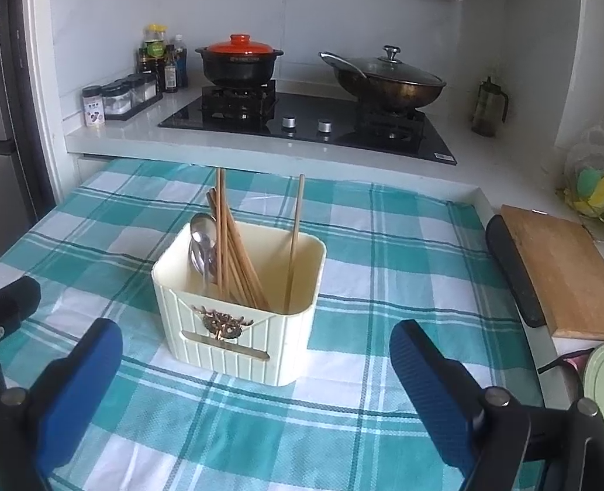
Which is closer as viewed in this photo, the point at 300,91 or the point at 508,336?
the point at 508,336

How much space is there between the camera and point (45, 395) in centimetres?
6.8

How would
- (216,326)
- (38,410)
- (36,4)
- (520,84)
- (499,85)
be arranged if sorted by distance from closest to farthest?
(38,410) → (216,326) → (36,4) → (520,84) → (499,85)

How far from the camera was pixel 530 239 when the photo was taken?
524mm

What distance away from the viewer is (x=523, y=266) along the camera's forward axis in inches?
19.36

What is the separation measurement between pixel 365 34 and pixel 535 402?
1.134 m

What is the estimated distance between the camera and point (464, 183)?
0.717m

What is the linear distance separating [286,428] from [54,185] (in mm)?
846

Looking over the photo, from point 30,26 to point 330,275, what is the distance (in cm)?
84.0

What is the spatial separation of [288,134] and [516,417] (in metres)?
0.815

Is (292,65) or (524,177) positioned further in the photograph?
(292,65)

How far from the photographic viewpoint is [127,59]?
956mm

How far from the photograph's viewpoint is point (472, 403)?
3.31 inches

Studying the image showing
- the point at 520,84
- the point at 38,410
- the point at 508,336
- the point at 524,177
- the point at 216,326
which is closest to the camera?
the point at 38,410

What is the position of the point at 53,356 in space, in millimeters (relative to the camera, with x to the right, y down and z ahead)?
(-300, 145, 353)

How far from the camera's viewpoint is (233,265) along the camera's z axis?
399 millimetres

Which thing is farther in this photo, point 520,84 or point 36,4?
point 520,84

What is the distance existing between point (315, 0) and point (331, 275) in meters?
0.965

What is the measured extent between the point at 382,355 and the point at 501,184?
0.555 metres

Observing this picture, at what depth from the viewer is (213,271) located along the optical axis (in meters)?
0.401

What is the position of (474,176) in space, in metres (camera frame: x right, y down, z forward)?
(0.401, -0.149, 0.750)

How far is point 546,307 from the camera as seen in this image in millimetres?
407

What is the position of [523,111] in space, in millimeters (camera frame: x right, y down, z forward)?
(665, -369, 857)
